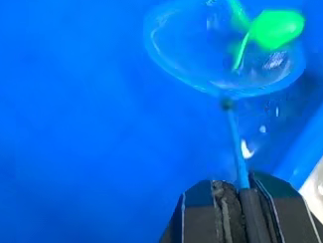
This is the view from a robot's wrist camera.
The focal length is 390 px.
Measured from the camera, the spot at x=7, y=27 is 22.0 cm away.
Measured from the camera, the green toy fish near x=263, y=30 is 17.3 cm away.
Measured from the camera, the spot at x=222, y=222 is 6.9 cm away.
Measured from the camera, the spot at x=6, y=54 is 21.4 cm away.
